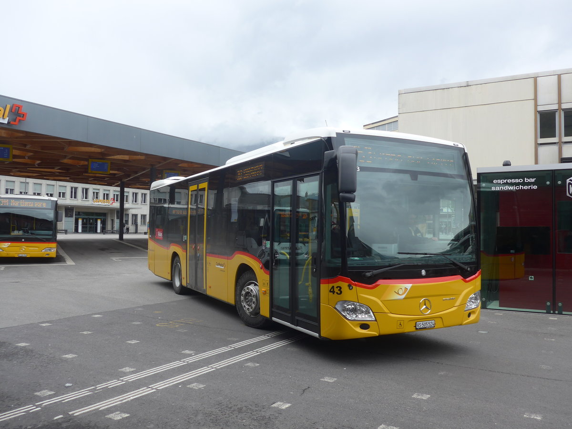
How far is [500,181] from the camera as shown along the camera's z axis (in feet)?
30.9

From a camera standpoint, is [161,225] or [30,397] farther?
[161,225]

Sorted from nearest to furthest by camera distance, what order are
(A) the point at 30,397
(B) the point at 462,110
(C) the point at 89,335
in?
(A) the point at 30,397
(C) the point at 89,335
(B) the point at 462,110

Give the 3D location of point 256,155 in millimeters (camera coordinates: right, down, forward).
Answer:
(-502, -1000, 7871)

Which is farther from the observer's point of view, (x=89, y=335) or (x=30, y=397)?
(x=89, y=335)

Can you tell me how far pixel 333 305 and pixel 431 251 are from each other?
143 centimetres

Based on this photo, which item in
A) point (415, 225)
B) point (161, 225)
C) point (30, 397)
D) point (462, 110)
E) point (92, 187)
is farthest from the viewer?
point (92, 187)

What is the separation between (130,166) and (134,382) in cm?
2746

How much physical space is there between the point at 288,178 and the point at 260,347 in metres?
2.43

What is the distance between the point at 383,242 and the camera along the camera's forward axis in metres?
5.67

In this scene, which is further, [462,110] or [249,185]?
[462,110]

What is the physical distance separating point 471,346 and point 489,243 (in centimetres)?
343

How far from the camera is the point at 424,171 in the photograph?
241 inches

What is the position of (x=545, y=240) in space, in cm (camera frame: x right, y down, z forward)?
(506, 51, 912)

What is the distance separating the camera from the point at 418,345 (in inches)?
266

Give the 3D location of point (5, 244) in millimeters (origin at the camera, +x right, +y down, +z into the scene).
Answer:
(-11544, 1228, 19250)

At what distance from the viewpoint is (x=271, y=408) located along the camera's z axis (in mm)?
4285

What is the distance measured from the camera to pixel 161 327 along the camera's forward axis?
784cm

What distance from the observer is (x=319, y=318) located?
588 centimetres

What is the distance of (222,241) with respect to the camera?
8.73 meters

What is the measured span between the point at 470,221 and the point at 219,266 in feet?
15.2

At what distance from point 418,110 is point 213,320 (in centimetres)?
2002

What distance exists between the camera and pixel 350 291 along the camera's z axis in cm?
549
